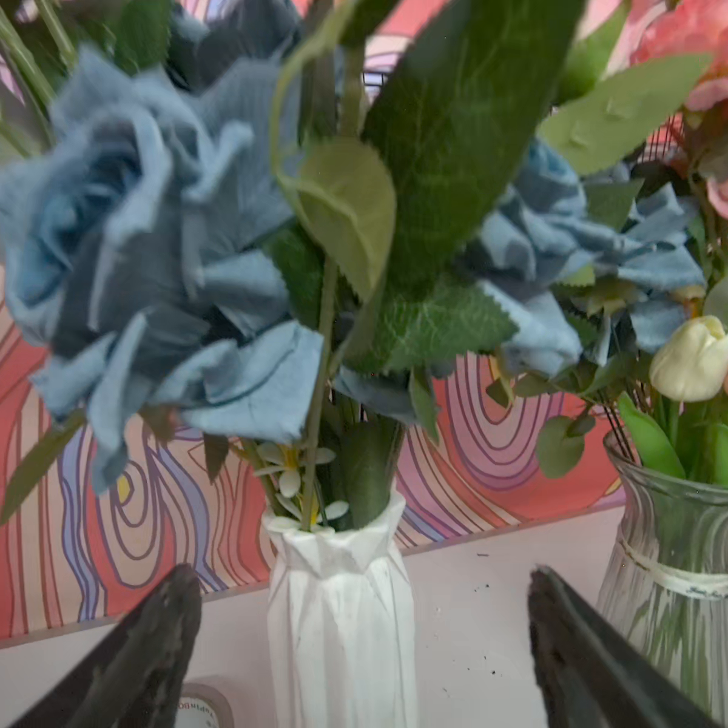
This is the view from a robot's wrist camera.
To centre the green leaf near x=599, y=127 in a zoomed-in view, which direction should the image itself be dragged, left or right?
left
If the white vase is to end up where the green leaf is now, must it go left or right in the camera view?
right
